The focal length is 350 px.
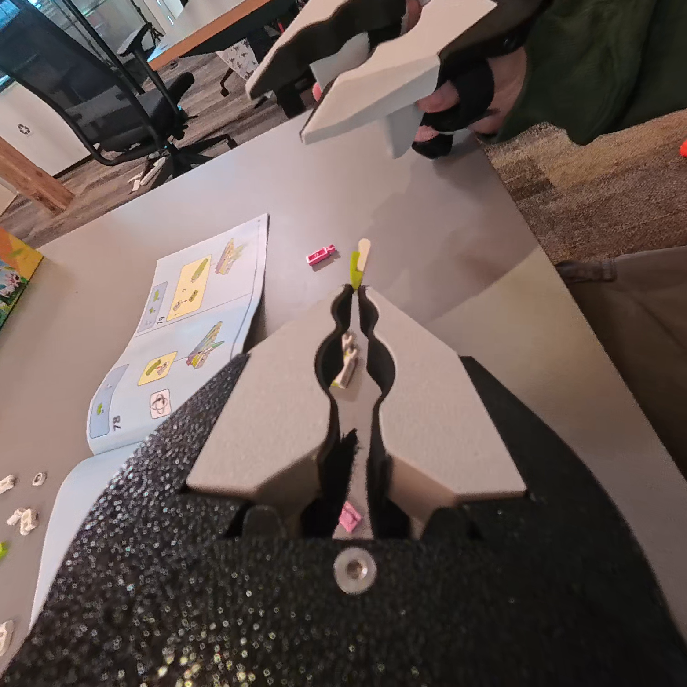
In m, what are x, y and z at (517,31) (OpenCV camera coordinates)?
(0.076, -0.136, 0.144)

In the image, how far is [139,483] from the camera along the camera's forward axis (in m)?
0.067

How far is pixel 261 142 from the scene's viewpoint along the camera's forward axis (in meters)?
0.405

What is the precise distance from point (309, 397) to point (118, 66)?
3591 mm

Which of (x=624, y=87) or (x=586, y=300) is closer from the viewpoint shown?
(x=624, y=87)

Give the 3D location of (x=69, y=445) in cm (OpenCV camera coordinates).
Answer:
(-19.7, 7.2, 26.7)

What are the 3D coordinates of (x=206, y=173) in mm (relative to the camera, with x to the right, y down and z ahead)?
(-165, -210, 424)

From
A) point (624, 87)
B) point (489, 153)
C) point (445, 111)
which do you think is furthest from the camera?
point (489, 153)

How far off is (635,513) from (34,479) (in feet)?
1.133

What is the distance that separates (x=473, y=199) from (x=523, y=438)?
193 mm

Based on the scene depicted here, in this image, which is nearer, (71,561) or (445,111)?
(71,561)

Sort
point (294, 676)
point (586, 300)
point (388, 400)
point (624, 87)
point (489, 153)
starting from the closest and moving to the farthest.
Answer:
point (294, 676) < point (388, 400) < point (624, 87) < point (586, 300) < point (489, 153)

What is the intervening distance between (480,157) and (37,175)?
3.800m

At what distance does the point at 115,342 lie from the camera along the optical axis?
31.2cm

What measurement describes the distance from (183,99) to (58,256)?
3886mm

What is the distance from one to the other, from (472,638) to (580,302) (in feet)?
0.897

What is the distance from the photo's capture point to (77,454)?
0.846 ft

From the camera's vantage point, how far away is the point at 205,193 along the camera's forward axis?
39.4cm

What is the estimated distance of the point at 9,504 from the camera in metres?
0.261

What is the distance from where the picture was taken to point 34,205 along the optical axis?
3474mm

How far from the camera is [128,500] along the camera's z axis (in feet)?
0.212

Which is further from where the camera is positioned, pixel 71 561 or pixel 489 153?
pixel 489 153

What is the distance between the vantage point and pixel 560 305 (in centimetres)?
16.6
